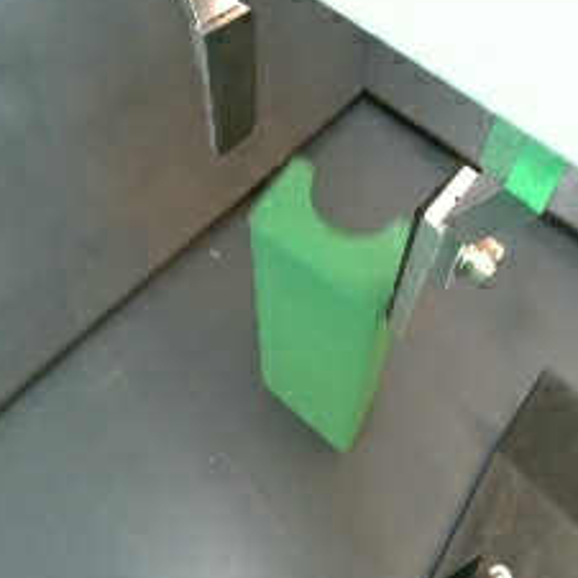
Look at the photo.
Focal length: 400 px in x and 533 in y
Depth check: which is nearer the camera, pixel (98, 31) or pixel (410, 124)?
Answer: pixel (98, 31)
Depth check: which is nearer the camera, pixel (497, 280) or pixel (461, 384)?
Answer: pixel (461, 384)
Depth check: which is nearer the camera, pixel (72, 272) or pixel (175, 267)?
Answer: pixel (72, 272)
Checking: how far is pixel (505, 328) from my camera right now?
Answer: approximately 25.5 centimeters
